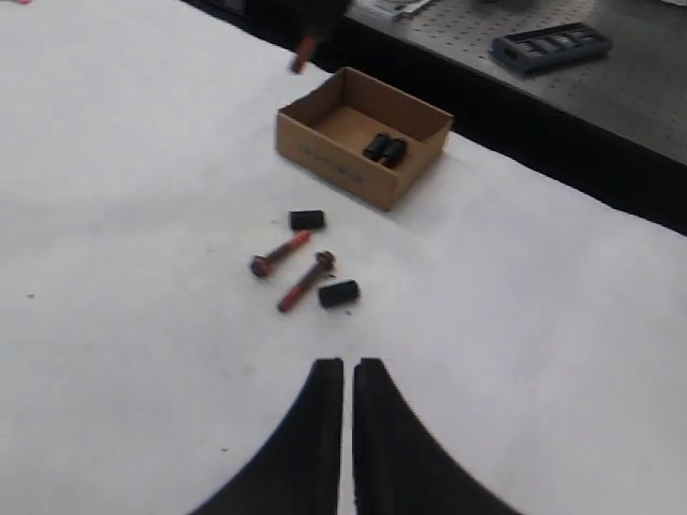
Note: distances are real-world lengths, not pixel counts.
Straight-line distance, the point at [49, 163] to the point at [28, 163]: two centimetres.
Straight-line distance, the point at [429, 206] to the point at [96, 451]: thirty-nine centimetres.
Straight-line distance, the point at [305, 452] to the point at [449, 241]: forty-eight centimetres.
Between the point at [49, 163] and the point at [596, 179], the more distant from the lens is the point at [596, 179].
In camera coordinates, the point at [96, 451] has a depth of thirty-six centimetres.
The photo places the point at [305, 452] at a depth of eight centimetres.
The estimated depth of the point at [28, 163] from the camera is fifty-three centimetres.
